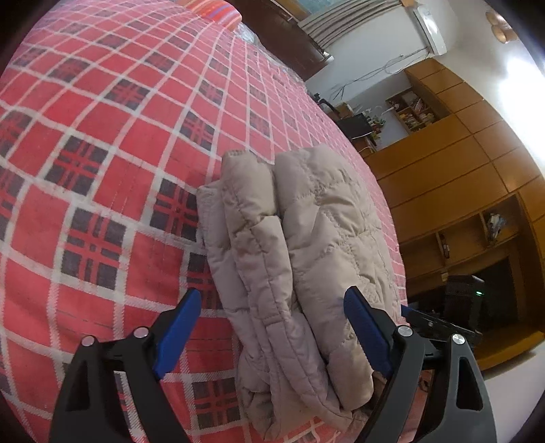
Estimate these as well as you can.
What's the depth of pixel (328, 323) in this frame (mm)?
111 millimetres
What's the depth of pixel (351, 203) in this frame (mm)?
156 millimetres
What's the depth of pixel (121, 292) in this frame (mm)?
101 millimetres
What's the depth of pixel (189, 77) in this frame (mm)?
208 millimetres
What's the depth of pixel (415, 260) in this frame (mm)?
1630 millimetres
What's the depth of pixel (441, 155) in this frame (mm)?
1428 millimetres
Calculate the distance from pixel (328, 323) to pixel (367, 137). Measure in mm.
2607 millimetres
depth of pixel (367, 137)
Measure in mm.
2148 millimetres
